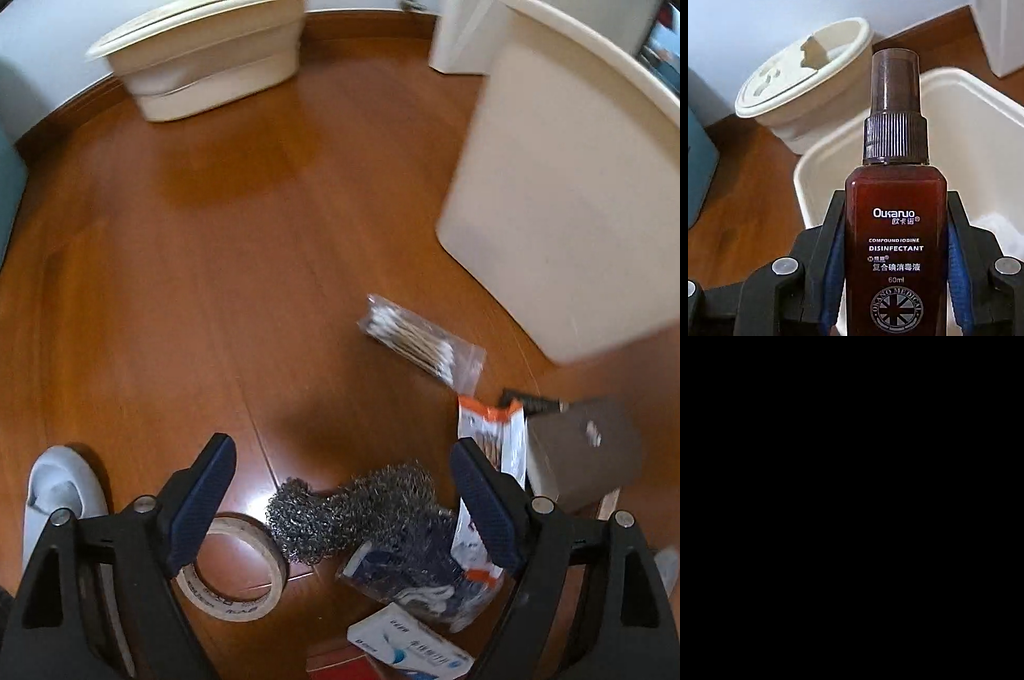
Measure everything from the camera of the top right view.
Measured from the camera, the brown spray bottle at pixel x=895, y=235 is 4in away.
The camera is separated from the surface at x=730, y=165 by 39in.
The distance separating the surface at x=719, y=225 and the surface at x=820, y=92 is roughly 16in.
Looking through the camera, the surface at x=820, y=92 is about 28in away.
The camera is separated from the surface at x=869, y=299 by 4in.
In this photo, of the surface at x=983, y=264 and the surface at x=719, y=225, the more distant one is the surface at x=719, y=225.
For the surface at x=986, y=240 versus the surface at x=934, y=87, the deeper object is the surface at x=934, y=87.
In the real scene, the surface at x=869, y=299 and the brown spray bottle at pixel x=895, y=235 are separated by 1in, point to point.
